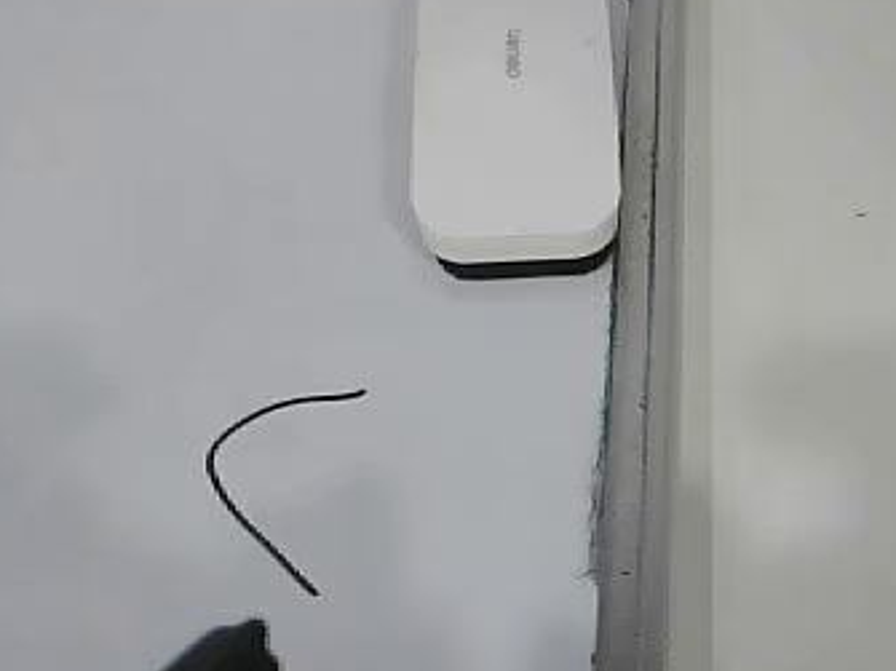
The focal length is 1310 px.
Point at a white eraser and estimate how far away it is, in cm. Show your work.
Location: (514, 129)
Endpoints: (415, 116), (616, 116)
Size in pixels = 616 − 415 = 201 px
Actual size ≈ 6.0 cm
Depth = focal length × actual size ÷ size in pixels = 1310 × 6.0 ÷ 201 = 39.1 cm
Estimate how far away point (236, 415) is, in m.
0.37
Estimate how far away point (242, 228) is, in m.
0.41
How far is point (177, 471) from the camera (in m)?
0.36
